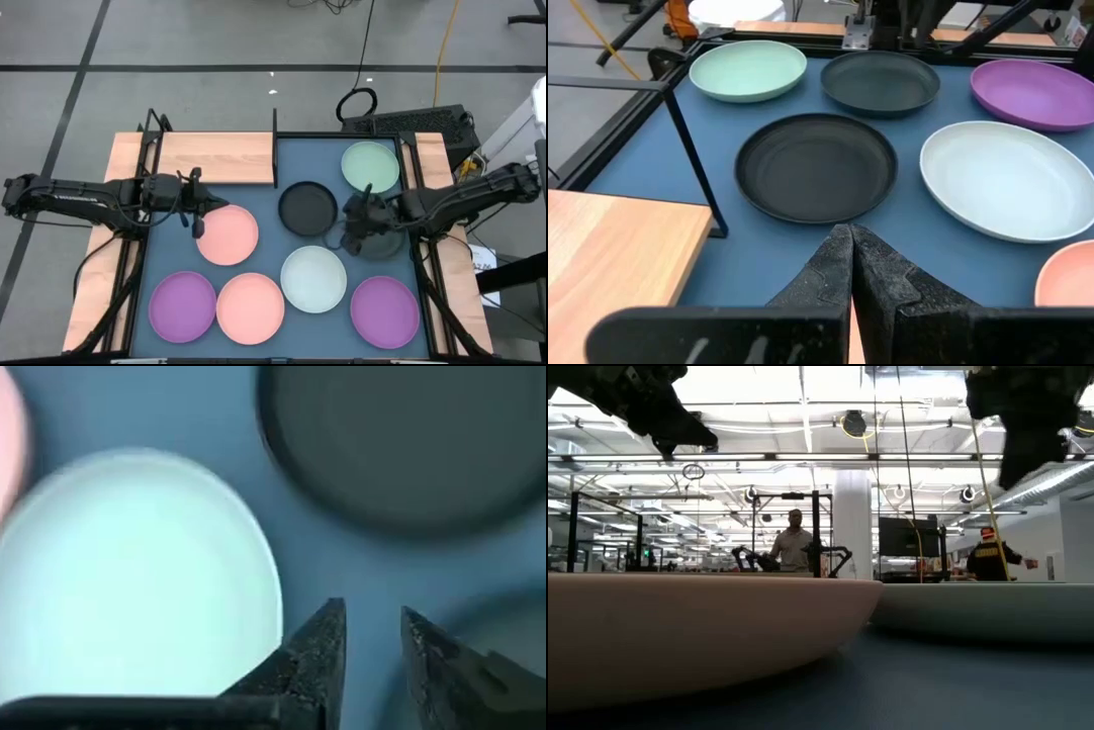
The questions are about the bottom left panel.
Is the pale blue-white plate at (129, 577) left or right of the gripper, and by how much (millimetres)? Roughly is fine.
Left 138 mm
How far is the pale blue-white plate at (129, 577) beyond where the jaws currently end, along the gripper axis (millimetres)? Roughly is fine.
141 mm
